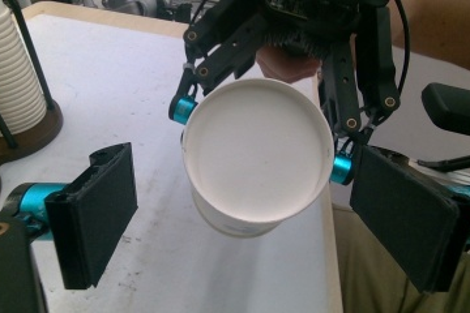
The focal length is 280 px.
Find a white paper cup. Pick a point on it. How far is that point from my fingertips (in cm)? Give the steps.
Where the fingertips would meet: pixel (242, 175), depth ≈ 11.4 cm
White paper cup: pixel (257, 141), depth ≈ 10.7 cm
Ahead = object depth - fingertip depth = 10.7 - 11.4 = -0.7 cm
Right of the fingertips ≈ 0.5 cm
Down from the fingertips ≈ -1.3 cm
Straight-line distance = √(ahead² + right² + down²) = √((-0.7)² + 0.5² + (-1.3)²) = 1.6 cm
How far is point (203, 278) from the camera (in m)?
0.214
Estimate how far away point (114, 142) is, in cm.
30.5
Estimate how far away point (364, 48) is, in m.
0.150
